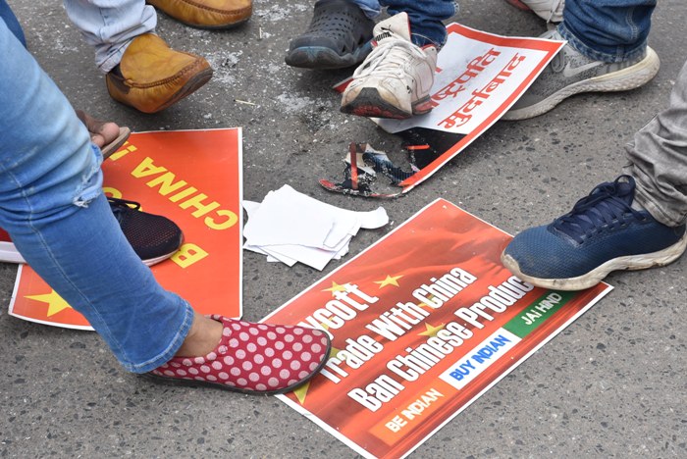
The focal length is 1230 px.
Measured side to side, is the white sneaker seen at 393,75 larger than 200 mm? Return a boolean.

false

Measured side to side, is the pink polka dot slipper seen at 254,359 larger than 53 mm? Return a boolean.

true

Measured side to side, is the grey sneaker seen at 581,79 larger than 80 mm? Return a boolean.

true

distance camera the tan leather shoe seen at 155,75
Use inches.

Estimated at 75.7 in.

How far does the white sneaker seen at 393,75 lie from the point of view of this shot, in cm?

190.3 cm, roughly.

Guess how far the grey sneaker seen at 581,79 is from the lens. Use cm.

Somewhere near 201.0 cm.

